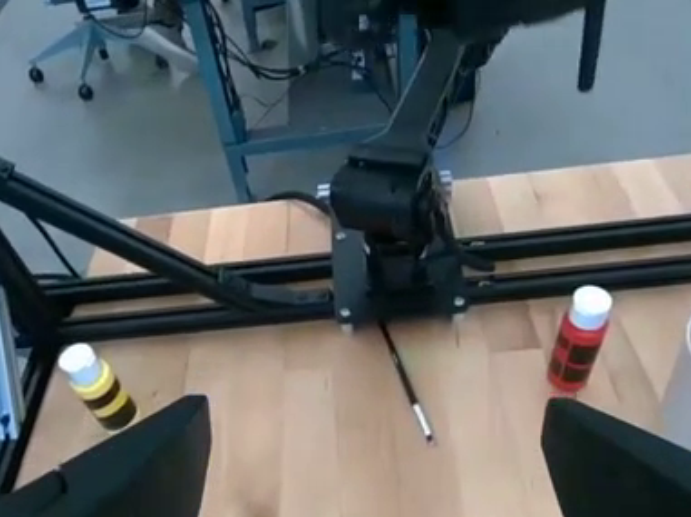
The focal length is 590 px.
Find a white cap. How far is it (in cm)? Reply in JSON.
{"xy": [78, 361], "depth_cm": 45.9}
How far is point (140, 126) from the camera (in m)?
2.49
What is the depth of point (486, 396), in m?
0.51
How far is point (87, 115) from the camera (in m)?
2.61
